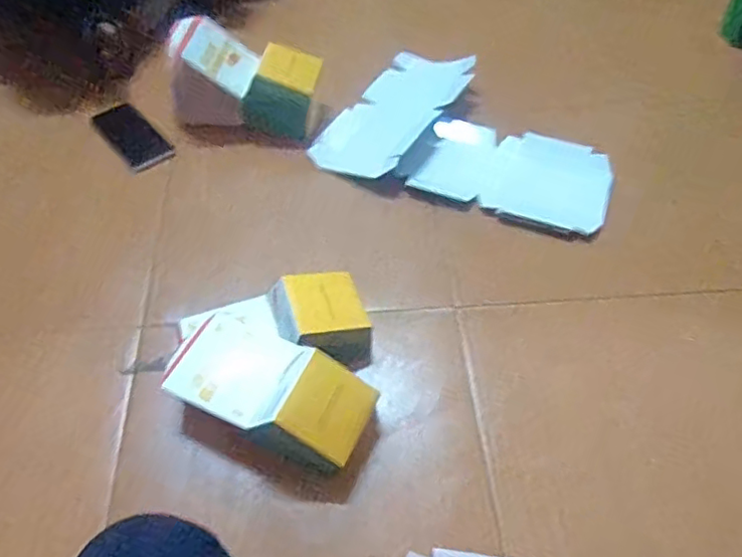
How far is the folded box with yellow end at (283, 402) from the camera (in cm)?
66.3
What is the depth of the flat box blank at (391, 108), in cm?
99.2
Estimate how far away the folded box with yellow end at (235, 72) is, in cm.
96.3
